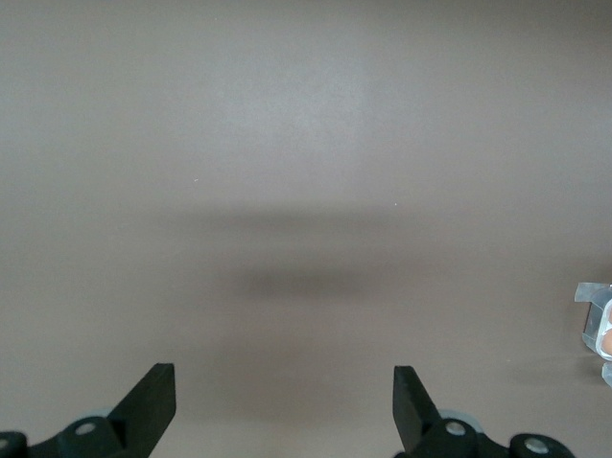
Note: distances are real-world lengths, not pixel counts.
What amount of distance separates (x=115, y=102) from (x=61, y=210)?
168 mm

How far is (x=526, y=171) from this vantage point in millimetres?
514

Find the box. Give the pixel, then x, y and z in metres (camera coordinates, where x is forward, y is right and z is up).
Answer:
(599, 320), at (0.543, 0.436, -0.136)

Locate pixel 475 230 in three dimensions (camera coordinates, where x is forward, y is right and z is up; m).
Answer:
(0.529, 0.243, -0.002)

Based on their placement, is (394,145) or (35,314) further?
(35,314)

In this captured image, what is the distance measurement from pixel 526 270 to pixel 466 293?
9.3 cm

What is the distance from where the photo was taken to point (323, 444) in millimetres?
593

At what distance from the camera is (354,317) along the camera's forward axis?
0.551 meters

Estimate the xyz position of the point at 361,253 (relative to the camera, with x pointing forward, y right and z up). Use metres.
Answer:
(0.532, 0.079, -0.035)

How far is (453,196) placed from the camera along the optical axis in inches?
20.44

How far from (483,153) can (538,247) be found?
0.164 meters

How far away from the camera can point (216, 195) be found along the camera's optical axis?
51.2 centimetres

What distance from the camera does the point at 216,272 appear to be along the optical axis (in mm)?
534

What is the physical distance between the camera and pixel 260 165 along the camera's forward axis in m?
0.506

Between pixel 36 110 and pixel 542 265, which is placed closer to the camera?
pixel 36 110

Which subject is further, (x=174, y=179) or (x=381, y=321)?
(x=381, y=321)

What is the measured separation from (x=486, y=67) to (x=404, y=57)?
0.364 feet

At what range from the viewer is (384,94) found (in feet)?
1.609
